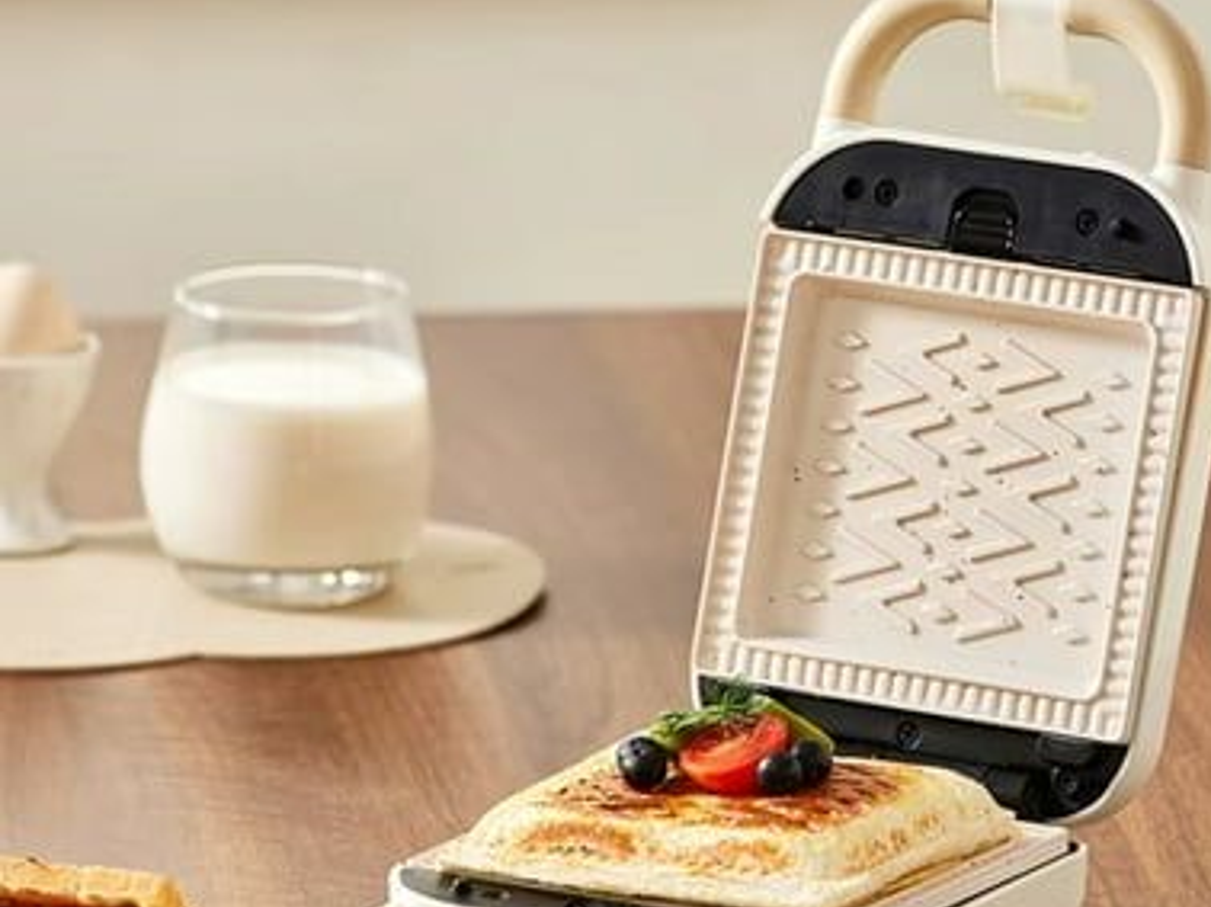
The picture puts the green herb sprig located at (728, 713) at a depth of 5.1ft.
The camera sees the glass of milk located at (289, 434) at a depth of 6.6ft.
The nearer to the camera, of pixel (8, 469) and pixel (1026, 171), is pixel (1026, 171).
